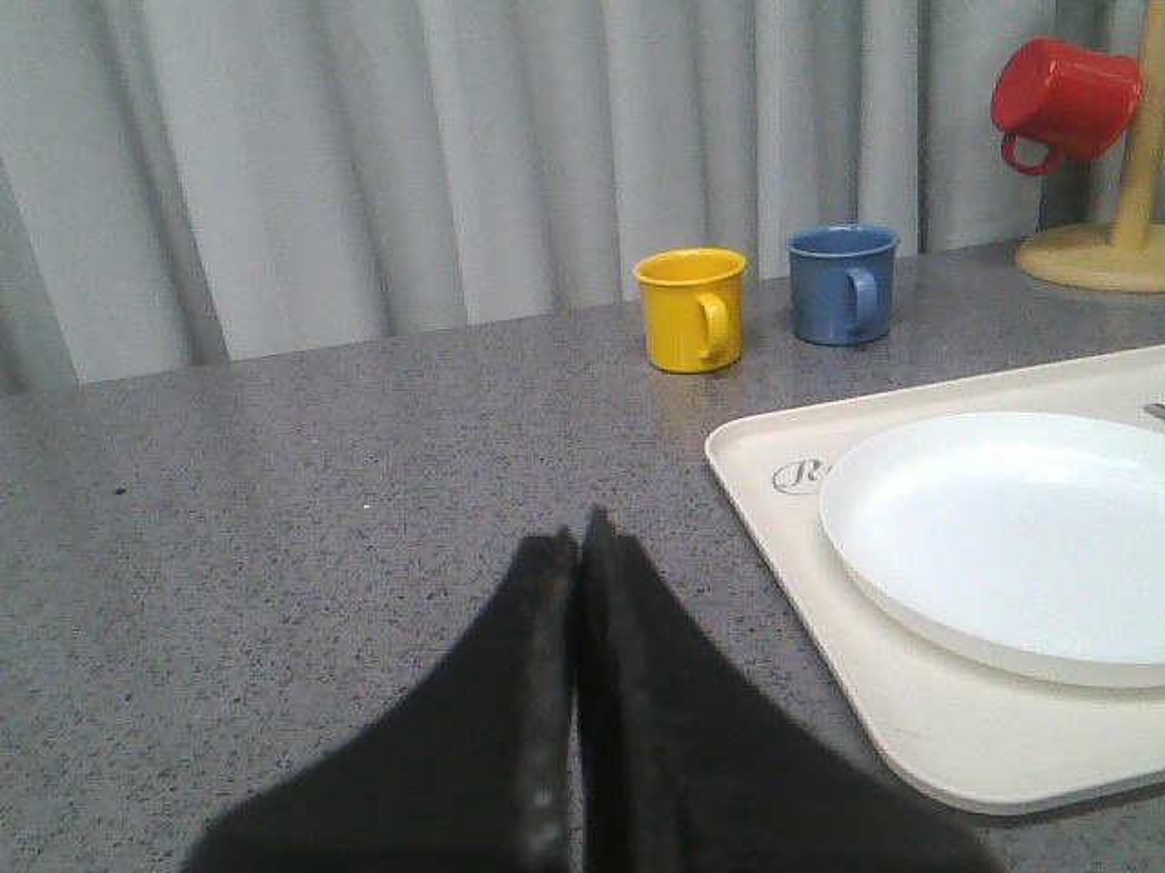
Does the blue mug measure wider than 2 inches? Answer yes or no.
Yes.

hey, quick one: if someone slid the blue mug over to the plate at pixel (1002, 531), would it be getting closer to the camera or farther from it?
closer

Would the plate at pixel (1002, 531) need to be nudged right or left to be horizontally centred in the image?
left

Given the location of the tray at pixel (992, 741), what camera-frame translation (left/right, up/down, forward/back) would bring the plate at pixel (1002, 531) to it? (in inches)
2.0 left, then 2.2 down, then 4.1 back

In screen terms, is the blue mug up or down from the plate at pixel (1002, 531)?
up

